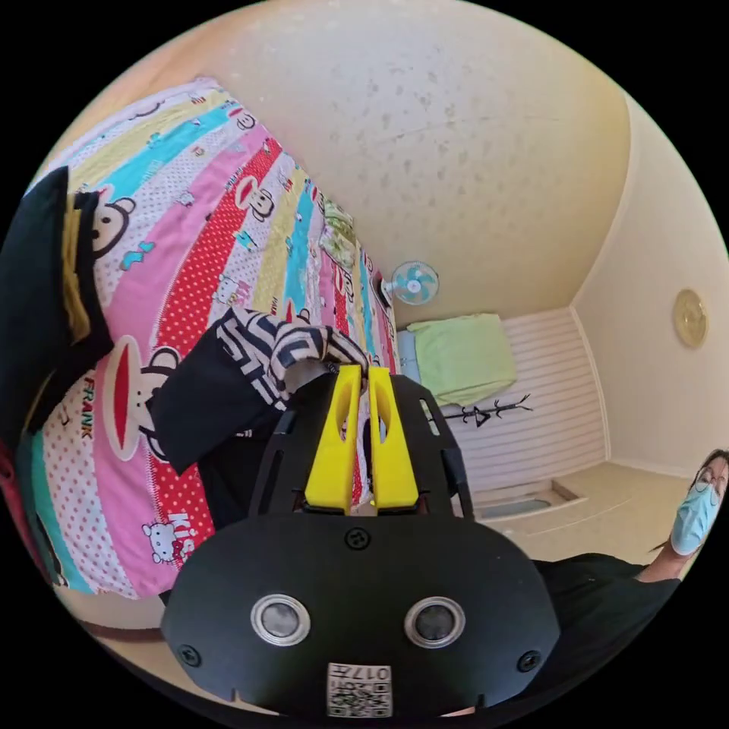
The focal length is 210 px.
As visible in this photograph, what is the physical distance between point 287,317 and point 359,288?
68.0cm

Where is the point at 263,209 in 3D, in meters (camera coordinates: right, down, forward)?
(-0.344, -0.534, 0.531)

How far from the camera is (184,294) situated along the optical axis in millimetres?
312

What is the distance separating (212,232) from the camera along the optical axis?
14.49 inches

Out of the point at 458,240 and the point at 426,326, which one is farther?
the point at 426,326

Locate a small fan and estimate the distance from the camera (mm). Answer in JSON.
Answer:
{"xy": [414, 282], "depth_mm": 1363}

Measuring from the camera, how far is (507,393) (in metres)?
2.120

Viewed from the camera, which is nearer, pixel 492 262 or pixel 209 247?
pixel 209 247

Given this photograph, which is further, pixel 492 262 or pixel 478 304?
pixel 478 304

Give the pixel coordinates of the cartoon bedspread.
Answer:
(190, 250)

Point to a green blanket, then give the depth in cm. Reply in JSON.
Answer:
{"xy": [463, 358], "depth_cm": 214.5}

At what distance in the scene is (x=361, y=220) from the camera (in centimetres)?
113.2

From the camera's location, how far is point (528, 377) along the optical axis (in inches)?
81.26

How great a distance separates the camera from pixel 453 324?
88.40 inches

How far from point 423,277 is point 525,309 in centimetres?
171.5

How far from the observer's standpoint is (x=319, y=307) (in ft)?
2.522

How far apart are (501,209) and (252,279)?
59.25 inches

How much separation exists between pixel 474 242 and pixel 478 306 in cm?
93.0

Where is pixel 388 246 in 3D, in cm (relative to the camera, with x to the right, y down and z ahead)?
(14.4, -88.4, 134.6)

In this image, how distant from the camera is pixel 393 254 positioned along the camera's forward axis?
55.75 inches

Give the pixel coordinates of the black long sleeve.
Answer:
(206,402)
